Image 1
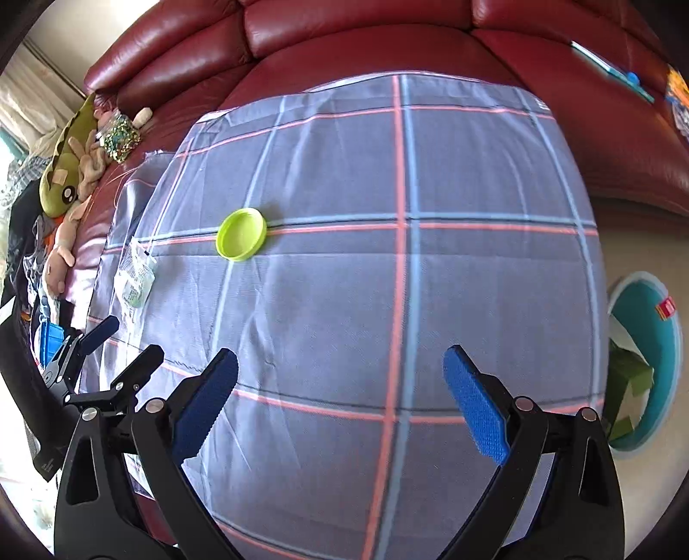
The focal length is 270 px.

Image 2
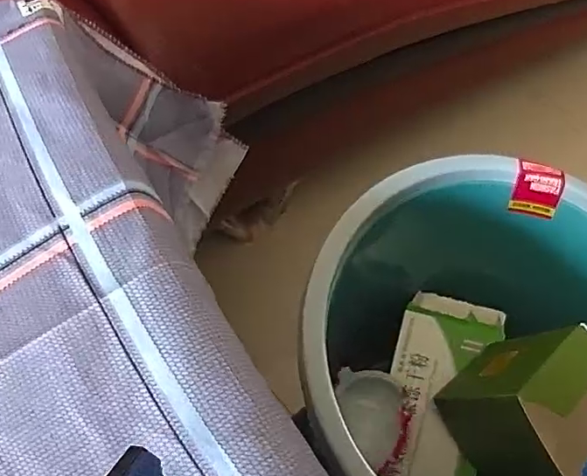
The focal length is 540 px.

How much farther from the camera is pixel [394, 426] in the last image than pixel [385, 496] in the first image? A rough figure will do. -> 18 cm
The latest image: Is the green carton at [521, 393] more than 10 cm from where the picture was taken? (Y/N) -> Y
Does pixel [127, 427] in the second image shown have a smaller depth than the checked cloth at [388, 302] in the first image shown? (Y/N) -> Y
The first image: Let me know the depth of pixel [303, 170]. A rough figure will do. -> 26 cm
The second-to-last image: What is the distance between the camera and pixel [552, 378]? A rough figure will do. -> 14 cm
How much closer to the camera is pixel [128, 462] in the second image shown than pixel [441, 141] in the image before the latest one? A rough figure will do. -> 13 cm
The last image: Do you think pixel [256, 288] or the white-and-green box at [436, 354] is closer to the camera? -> The white-and-green box at [436, 354]
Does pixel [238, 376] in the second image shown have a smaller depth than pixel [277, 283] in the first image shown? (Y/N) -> Y
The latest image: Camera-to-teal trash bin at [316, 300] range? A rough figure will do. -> 24 cm
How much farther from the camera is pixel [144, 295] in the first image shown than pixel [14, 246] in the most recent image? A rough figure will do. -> 7 cm
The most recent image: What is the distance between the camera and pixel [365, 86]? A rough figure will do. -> 60 cm
